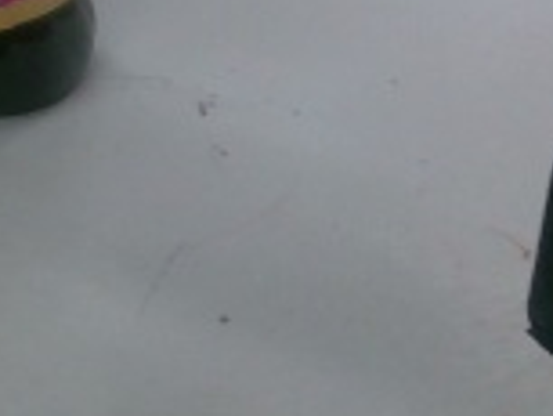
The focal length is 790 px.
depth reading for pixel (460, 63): 0.28 metres
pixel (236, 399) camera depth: 0.18 metres
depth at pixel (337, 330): 0.19 metres
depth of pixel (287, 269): 0.21 metres
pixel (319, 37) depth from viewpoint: 0.29 metres
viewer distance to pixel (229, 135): 0.25 metres
